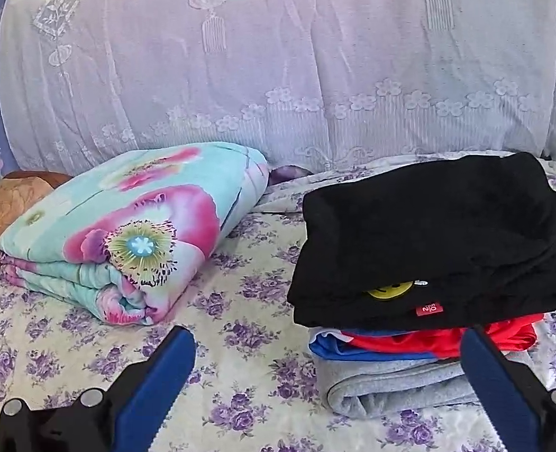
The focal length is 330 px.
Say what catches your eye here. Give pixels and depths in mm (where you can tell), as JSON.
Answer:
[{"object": "rolled floral quilt", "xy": [129, 230], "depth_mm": 377}, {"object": "white lace cover", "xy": [320, 39]}, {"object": "red garment", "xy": [399, 342], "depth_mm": 247}]

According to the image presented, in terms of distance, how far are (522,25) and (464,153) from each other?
0.299 meters

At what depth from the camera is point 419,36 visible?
1.589 feet

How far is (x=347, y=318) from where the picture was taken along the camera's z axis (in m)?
0.228

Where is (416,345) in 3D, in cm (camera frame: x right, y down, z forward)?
(11.5, 10.2, 24.3)

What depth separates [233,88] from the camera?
0.625 meters

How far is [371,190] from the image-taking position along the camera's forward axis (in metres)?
0.311

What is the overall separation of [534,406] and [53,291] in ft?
1.779

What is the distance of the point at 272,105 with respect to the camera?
62.7 centimetres

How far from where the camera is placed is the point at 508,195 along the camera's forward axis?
25.2 centimetres

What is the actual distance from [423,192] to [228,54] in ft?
1.666

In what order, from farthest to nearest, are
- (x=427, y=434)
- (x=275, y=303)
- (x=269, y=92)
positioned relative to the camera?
(x=269, y=92), (x=275, y=303), (x=427, y=434)

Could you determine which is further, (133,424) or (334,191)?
(334,191)

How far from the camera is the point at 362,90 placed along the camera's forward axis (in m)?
0.568

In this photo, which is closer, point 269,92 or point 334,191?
point 334,191

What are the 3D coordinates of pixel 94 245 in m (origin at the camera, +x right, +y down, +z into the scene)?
(-0.228, 0.021, 0.357)

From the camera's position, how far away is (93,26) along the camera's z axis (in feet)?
1.940

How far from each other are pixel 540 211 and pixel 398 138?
1.262 feet
